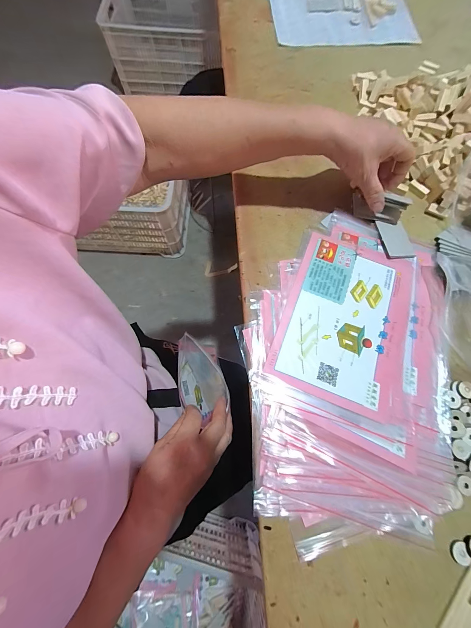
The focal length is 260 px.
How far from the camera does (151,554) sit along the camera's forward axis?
0.886 feet

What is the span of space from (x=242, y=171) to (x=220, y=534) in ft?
3.132

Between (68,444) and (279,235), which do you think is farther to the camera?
(279,235)

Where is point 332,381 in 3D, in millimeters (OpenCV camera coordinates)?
(110, 76, 296)

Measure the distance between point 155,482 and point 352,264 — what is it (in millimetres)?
356

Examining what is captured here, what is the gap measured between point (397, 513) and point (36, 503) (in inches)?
12.53

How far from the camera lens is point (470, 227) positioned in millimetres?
376

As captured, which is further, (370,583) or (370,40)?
(370,40)

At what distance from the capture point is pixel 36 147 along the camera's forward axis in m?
0.200

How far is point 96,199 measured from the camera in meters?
0.299

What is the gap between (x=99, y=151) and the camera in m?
0.239

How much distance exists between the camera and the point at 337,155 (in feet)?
0.999

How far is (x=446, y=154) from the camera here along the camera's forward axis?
388 mm

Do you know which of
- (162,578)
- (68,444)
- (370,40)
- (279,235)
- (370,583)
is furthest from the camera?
(162,578)

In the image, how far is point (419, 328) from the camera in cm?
32.7

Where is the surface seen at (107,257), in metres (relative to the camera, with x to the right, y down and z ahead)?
(-0.575, -0.256, 1.167)

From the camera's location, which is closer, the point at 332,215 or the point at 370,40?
the point at 332,215

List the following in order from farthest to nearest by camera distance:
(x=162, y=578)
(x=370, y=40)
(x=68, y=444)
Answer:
(x=162, y=578) → (x=370, y=40) → (x=68, y=444)

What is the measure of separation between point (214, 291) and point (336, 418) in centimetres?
93.7

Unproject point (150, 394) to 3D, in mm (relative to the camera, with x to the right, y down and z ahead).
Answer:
(-126, 120, 386)

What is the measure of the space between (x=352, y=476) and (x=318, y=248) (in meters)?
0.273

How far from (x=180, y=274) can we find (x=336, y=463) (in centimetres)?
105.1

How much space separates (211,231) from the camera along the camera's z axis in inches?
48.97
